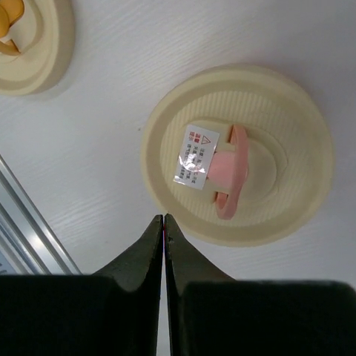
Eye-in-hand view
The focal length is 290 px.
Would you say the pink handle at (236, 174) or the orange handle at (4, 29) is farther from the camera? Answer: orange handle
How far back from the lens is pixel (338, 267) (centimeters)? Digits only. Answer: 25.8
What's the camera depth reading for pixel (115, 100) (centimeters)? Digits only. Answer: 24.3
